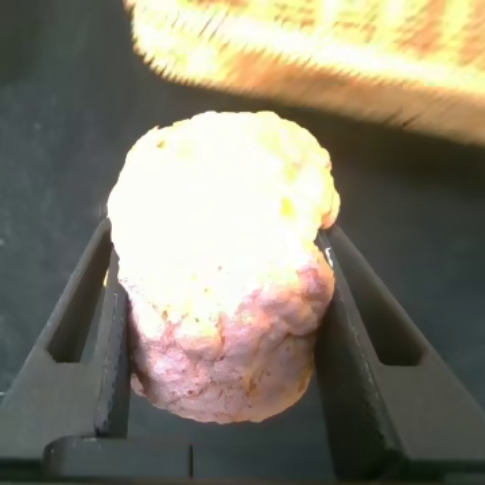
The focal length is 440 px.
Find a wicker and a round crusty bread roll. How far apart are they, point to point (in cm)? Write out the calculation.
Wicker: at (478, 72), depth ≈ 13.7 cm
Round crusty bread roll: at (224, 200), depth ≈ 8.8 cm
Gap in the image plane ≈ 9.7 cm
Depth gap = 13.7 - 8.8 = 4.9 cm
Total distance = sqrt(gap in the image plane^2 + depth gap^2) = sqrt(9.7^2 + 4.9^2) = 10.9 cm
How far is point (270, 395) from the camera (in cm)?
9.7
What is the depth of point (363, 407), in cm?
7.4
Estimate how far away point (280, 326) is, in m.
0.087
